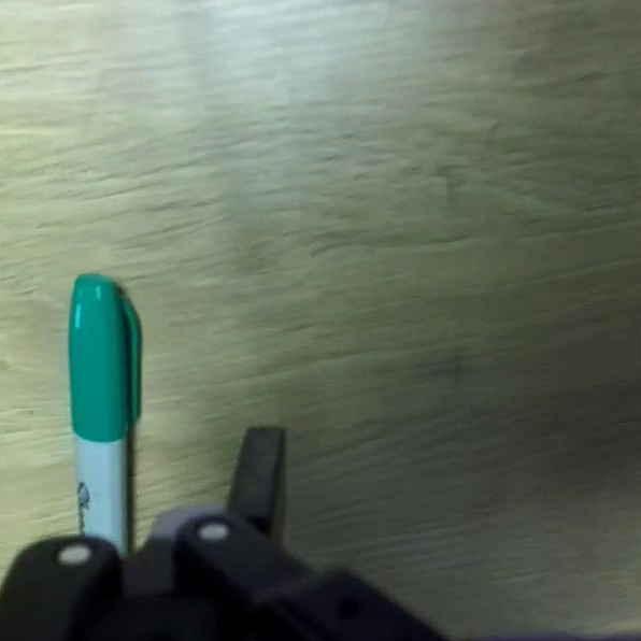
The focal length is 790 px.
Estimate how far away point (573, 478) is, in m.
0.291
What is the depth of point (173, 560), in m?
0.114
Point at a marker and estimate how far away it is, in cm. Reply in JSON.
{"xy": [103, 324], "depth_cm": 24.4}
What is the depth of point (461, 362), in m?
0.273
